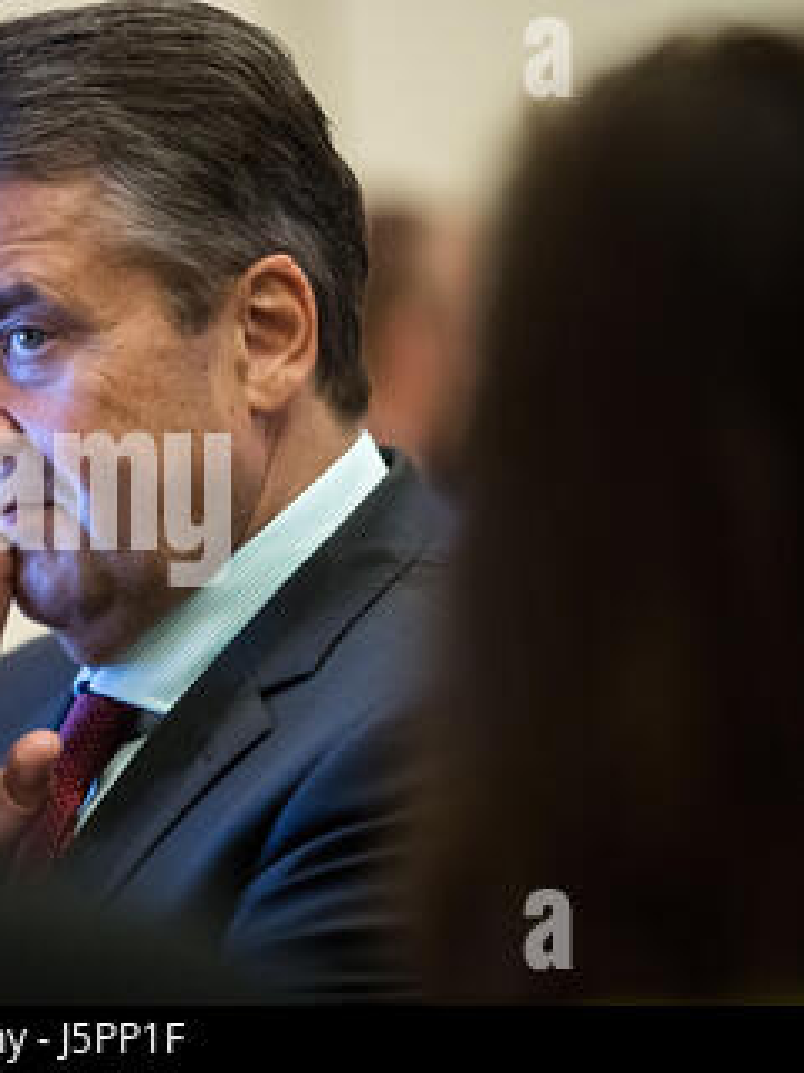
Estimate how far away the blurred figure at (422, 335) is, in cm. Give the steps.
Endpoints: (430, 205), (427, 466)
True span ≈ 10.8 cm
Span in pixels = √((430 - 427)² + (466 - 205)²) = 261 px
Focal length ≈ 5960 px
Distance from the camera = focal length × true span / span in pixels = 5960 × 10.8 / 261 = 246.6 cm
